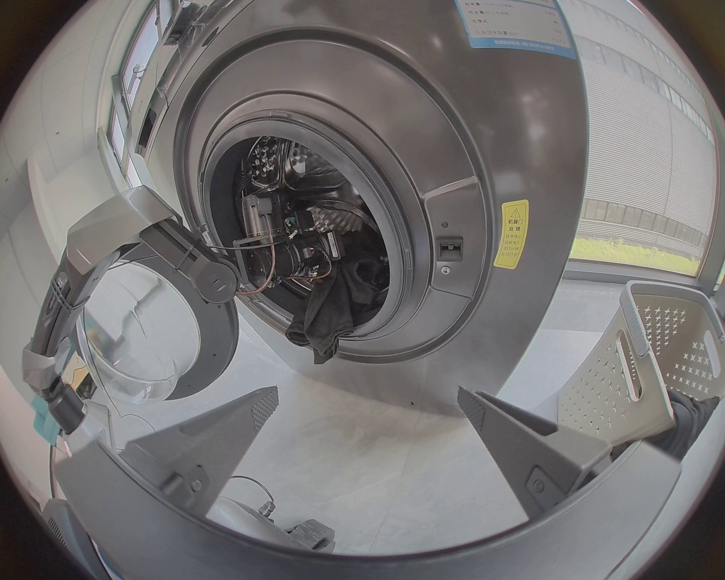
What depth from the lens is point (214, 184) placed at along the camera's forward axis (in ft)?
0.663

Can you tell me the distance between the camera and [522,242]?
0.117m

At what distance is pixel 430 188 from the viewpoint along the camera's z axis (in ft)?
0.412

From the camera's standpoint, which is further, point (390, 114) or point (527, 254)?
point (527, 254)

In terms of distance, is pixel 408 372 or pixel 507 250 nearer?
pixel 507 250

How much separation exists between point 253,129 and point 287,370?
717mm

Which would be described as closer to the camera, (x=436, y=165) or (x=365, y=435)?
(x=436, y=165)

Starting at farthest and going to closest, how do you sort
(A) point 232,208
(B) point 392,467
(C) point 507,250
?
(B) point 392,467, (A) point 232,208, (C) point 507,250

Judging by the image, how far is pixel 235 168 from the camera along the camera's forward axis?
21.3 cm

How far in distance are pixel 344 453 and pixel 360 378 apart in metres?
0.225

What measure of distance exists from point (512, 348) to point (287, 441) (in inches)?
23.91

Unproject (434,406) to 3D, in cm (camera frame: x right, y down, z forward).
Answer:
(16.4, 27.0, 39.8)

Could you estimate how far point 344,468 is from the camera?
0.384m

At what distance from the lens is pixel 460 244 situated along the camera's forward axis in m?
0.143

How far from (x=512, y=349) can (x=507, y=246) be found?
5.47 inches

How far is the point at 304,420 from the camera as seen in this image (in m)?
0.506

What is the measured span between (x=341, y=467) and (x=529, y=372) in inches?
22.33

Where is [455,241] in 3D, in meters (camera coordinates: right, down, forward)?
(0.073, -0.038, 0.144)

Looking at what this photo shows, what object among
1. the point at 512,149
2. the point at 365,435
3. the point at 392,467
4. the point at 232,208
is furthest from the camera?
the point at 365,435

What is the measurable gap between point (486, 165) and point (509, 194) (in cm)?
2.4

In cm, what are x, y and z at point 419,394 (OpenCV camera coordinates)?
(11.7, 21.8, 37.0)

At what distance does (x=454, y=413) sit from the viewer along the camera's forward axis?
40.1 centimetres

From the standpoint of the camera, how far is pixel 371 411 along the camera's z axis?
0.491 metres
